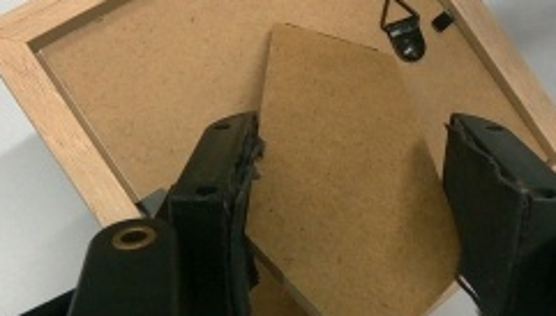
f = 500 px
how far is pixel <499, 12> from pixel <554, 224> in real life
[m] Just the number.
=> 0.158
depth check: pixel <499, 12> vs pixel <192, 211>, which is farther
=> pixel <499, 12>
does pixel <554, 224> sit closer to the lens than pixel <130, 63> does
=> Yep.
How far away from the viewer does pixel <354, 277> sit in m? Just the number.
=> 0.082
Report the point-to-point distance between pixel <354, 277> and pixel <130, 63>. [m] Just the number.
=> 0.071
